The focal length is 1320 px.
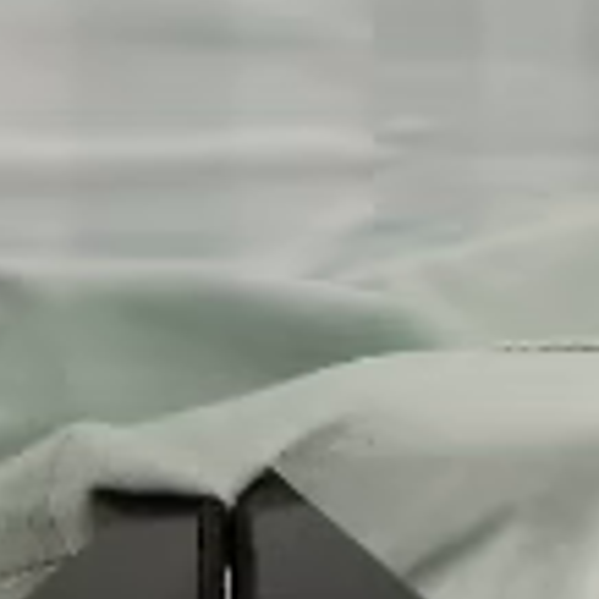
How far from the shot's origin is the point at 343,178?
313 mm

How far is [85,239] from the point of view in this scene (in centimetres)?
27.0

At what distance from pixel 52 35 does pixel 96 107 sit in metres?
0.017

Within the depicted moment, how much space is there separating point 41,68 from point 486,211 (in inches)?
5.01

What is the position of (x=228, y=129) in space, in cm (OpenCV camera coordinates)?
(-1.6, -3.8, 29.3)

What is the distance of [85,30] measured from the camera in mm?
271

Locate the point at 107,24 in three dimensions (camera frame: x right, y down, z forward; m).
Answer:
(-0.040, -0.057, 0.274)

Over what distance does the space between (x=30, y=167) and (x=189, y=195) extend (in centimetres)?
3.8

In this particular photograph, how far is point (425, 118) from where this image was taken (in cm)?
32.8

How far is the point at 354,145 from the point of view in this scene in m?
0.315

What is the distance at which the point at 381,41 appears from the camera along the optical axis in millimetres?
319

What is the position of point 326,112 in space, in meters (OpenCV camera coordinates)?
(0.006, -0.044, 0.310)

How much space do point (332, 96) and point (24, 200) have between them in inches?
3.30

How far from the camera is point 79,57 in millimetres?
271

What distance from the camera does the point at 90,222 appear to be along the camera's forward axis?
27.2 centimetres

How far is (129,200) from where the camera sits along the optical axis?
277mm
